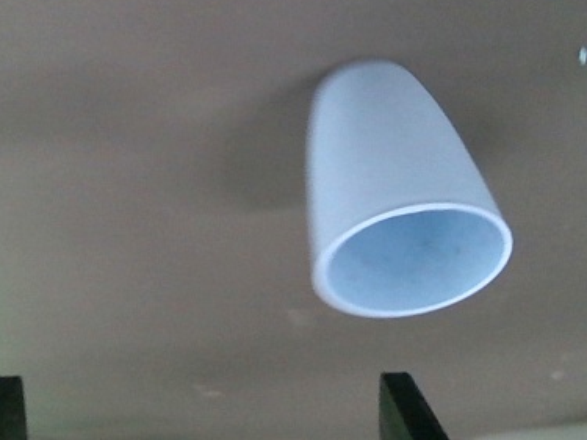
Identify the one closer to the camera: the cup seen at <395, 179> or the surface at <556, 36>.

The cup seen at <395, 179>.

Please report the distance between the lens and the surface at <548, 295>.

48.0 cm.

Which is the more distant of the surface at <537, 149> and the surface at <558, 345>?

The surface at <558, 345>.

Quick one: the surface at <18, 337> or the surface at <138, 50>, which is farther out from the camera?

The surface at <18, 337>.

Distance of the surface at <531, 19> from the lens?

28.8 cm.

